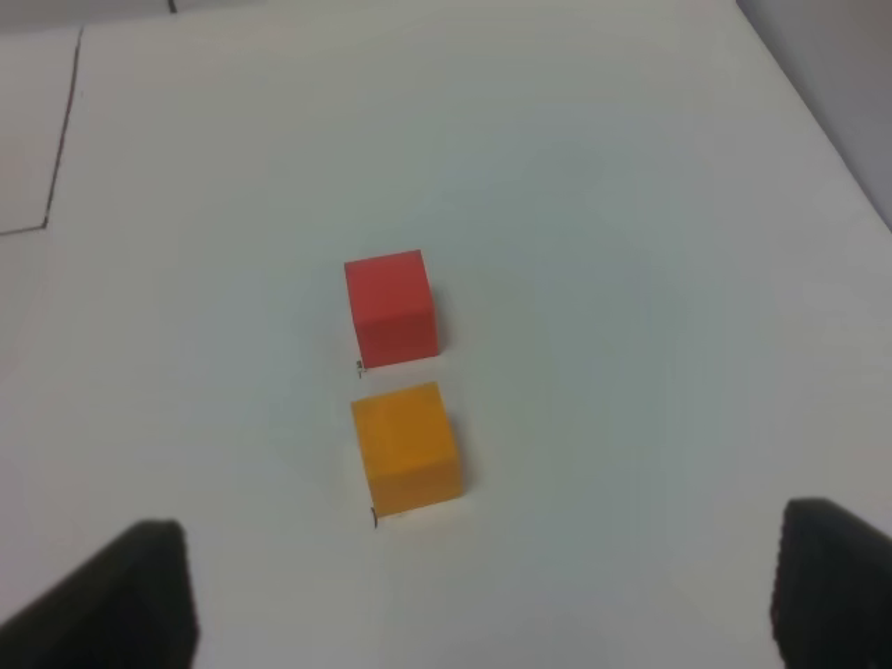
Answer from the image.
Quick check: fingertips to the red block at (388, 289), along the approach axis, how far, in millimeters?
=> The red block at (388, 289): 301 mm.
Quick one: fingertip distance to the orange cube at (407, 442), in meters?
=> 0.254 m away.
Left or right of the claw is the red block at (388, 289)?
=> Confirmed: left.
